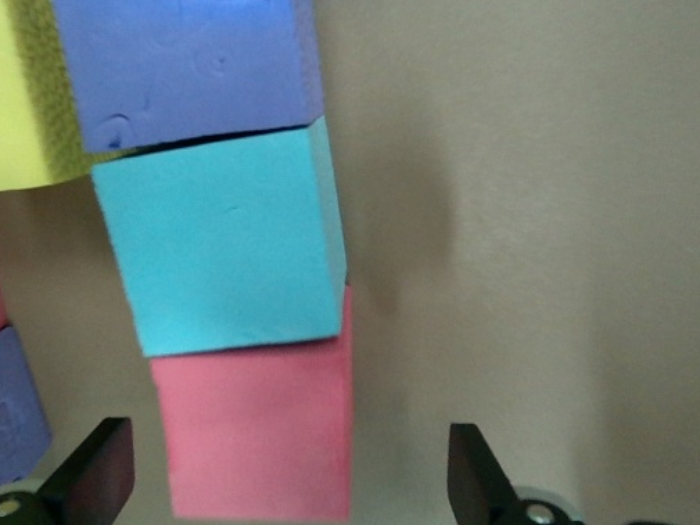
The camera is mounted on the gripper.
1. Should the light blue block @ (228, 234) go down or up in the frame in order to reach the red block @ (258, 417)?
down
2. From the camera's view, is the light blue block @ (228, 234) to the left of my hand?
Yes.
